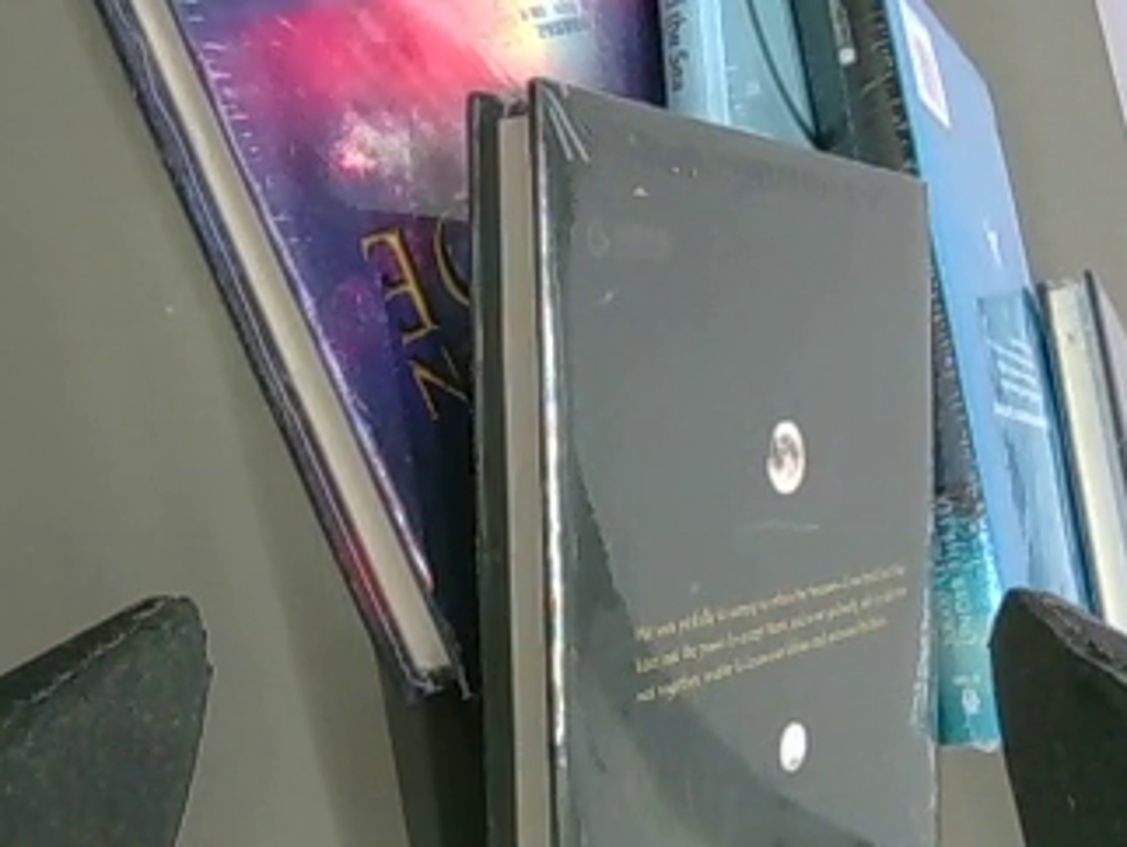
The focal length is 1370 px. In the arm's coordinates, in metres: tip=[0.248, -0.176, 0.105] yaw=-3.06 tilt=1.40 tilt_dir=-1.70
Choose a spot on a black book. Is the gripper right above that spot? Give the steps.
Black book: pixel (726, 768)
Spot straight below the gripper: (122, 741)
Error right in the image ≈ 0.106 m
Error up in the image ≈ 0.008 m
Image right, in the arm's axes = (cos(yaw), sin(yaw)) = (cos(-3.06), sin(-3.06)) = (-0.997, -0.082)
Image up, in the arm's axes = (-sin(yaw), cos(yaw)) = (0.082, -0.997)
Move = error right · image right + error up · image up = 0.106 · (-0.997, -0.082) + 0.008 · (0.082, -0.997) = (-0.105, -0.017) m
Goal = tip + move = (0.248, -0.176) + (-0.105, -0.017) = (0.143, -0.193) m
Distance to move = √((-0.105)² + (-0.017)²) = 0.106 m
Lined up (within 0.02 m)? 0.106 ≥ 0.02, so no
